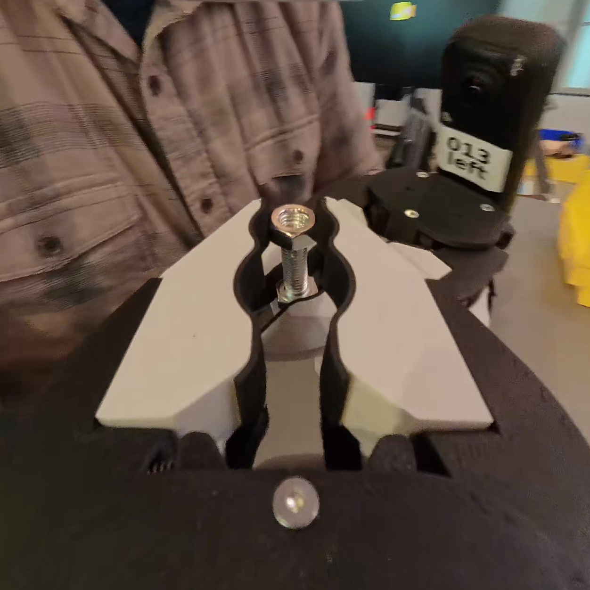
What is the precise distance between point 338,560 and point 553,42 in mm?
178

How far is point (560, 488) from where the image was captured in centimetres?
6.0

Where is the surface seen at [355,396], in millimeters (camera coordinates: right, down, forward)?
(11, 18, 73)

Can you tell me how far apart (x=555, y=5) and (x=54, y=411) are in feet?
18.227

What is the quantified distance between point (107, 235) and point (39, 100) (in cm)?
8.8

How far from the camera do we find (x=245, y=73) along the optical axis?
0.993 feet

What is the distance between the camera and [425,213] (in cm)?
18.8

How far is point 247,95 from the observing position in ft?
1.019

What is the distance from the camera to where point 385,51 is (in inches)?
133.23

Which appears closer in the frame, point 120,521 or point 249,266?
point 120,521

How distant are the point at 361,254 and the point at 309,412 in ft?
0.798

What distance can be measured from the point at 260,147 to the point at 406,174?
0.169m

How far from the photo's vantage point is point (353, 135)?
1.398ft

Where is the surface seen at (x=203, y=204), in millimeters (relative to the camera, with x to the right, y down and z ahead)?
(-74, -75, 300)

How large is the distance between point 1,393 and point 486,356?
15.08 inches

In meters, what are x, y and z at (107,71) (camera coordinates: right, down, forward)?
(-0.124, -0.148, 0.231)

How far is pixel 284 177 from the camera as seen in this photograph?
370mm

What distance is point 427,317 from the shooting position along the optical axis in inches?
3.34

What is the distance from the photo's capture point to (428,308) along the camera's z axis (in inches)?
3.43

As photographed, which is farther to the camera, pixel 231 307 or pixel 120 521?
pixel 231 307
